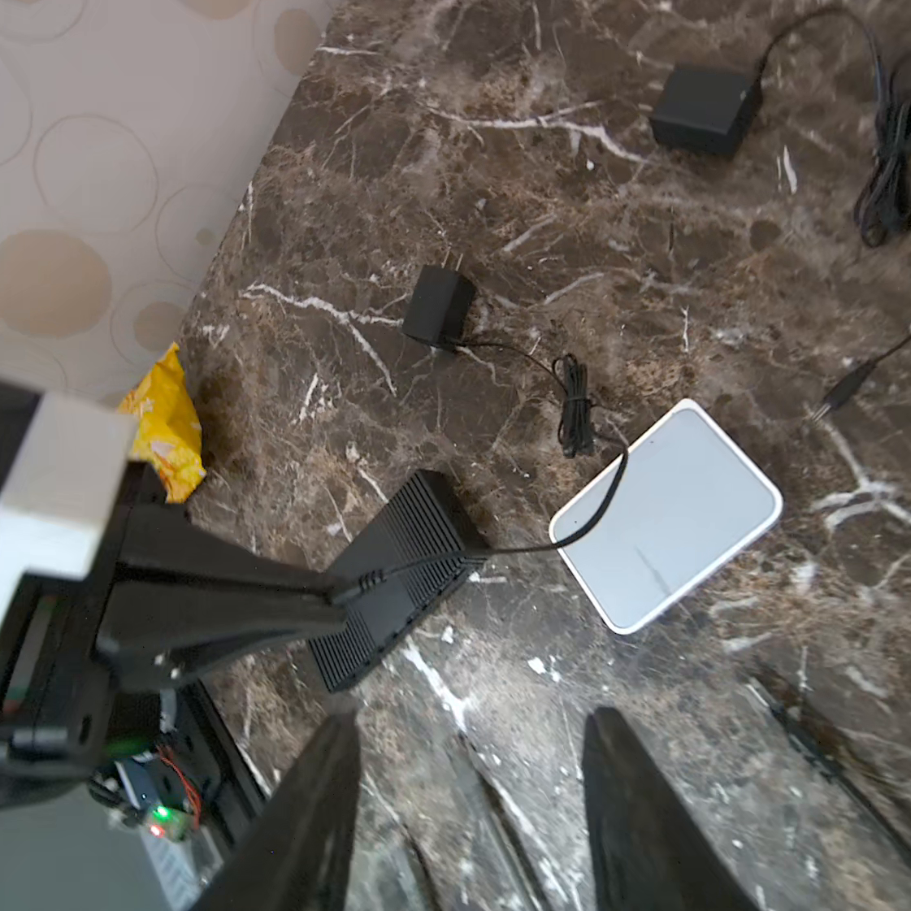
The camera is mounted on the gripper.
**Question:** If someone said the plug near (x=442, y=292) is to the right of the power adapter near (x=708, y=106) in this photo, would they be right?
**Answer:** No

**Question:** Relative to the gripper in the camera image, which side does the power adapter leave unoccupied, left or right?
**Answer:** Left

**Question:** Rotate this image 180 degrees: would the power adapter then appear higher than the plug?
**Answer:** No

